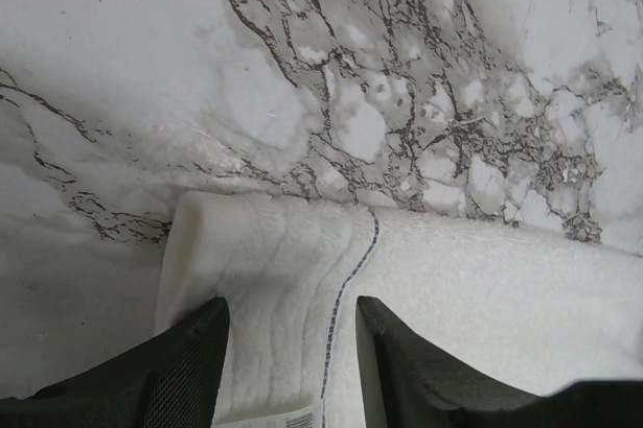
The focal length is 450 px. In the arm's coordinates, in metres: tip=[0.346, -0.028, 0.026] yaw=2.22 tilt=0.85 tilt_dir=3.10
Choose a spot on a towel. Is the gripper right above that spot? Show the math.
Towel: pixel (537, 304)
Spot straight below the gripper: (274, 297)
Gap right in the image ≈ 0.188 m
Gap up in the image ≈ -0.046 m
Image right, in the arm's axes = (cos(yaw), sin(yaw)) = (cos(2.22), sin(2.22)) = (-0.605, 0.797)
Image up, in the arm's axes = (-sin(yaw), cos(yaw)) = (-0.797, -0.605)
Move = gap right × image right + gap up × image up = 0.188 × (-0.605, 0.797) + (-0.046) × (-0.797, -0.605) = (-0.077, 0.178) m
Target = tip + move = (0.346, -0.028) + (-0.077, 0.178) = (0.269, 0.150) m
Distance to move = √((-0.077)² + 0.178²) = 0.194 m
Lined up (within 0.02 m)? 0.194 ≥ 0.02, so no
